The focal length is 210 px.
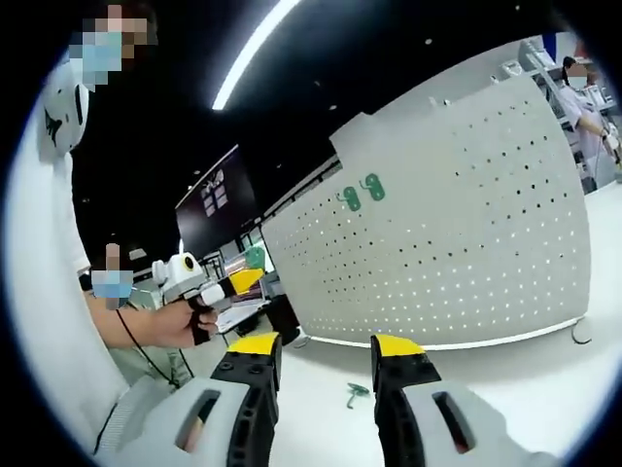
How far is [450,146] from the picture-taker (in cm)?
21.8

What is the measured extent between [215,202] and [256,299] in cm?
45.9

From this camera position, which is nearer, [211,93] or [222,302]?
[222,302]

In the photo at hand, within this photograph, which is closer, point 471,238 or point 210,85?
point 471,238

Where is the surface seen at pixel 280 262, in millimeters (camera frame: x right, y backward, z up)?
(-120, -570, -63)

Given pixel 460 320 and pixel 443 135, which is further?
pixel 460 320

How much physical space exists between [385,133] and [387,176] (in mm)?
2766

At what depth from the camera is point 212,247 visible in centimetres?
85.5

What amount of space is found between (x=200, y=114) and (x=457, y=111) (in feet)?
8.05

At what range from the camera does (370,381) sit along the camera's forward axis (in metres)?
0.30

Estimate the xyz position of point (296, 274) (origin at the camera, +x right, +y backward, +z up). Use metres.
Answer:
(-0.068, -0.530, -0.092)

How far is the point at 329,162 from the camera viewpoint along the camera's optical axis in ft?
12.14

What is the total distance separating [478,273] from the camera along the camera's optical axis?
23.2 centimetres

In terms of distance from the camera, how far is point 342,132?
2.90 m

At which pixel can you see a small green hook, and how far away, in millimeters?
(356, 392), 278 millimeters

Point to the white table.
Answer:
(505, 380)

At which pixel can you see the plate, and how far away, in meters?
(467,244), 0.236 meters

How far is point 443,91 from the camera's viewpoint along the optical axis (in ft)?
5.91

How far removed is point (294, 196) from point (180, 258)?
459.5 centimetres

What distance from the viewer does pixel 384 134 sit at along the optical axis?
8.409 feet
